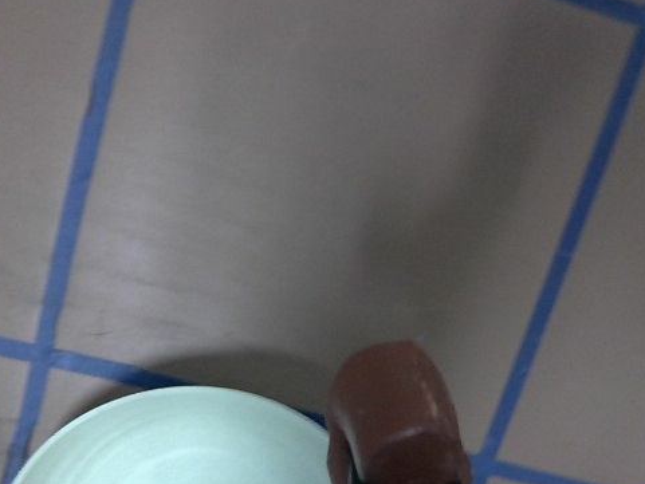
**Could you estimate how far pixel x=145, y=362 is from the camera (cm)? Reply in plain English.**
Maybe 30.6 centimetres.

**Taking depth into account, what's the distance between pixel x=215, y=361 and pixel x=636, y=185 (cm)? Reply in plain English.**
~21.6 centimetres

**Compute the depth of pixel x=215, y=361 in camera coordinates. Use cm. Reply in plain English.**
30.4 centimetres from the camera.

**Distance of pixel x=636, y=185 from the lens (cm)? Reply in plain English.**
I'd estimate 28.3 centimetres.

**Using depth, how far is pixel x=221, y=18 from pixel x=73, y=243 (cm)? Reply in plain English.**
About 12.2 centimetres, straight-line.

**How far from the camera would you say pixel x=134, y=421 is (cm)? Reply in plain English.**
Close to 30.2 centimetres.

**Guess how far pixel x=73, y=243 is from the lens. Use cm. Reply in plain English.**
Looks like 29.3 centimetres.

**How far from the camera would you say pixel x=97, y=303 is (cm)? Reply in plain English.**
That's 29.9 centimetres.

